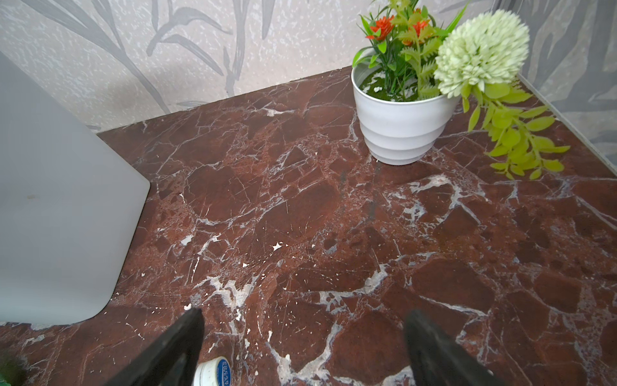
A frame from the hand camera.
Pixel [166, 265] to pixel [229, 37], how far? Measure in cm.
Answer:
About 45.6 cm apart.
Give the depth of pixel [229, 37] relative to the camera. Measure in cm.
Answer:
Maybe 48.1 cm.
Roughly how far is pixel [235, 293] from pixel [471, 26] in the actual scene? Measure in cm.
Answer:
Around 35.1 cm.
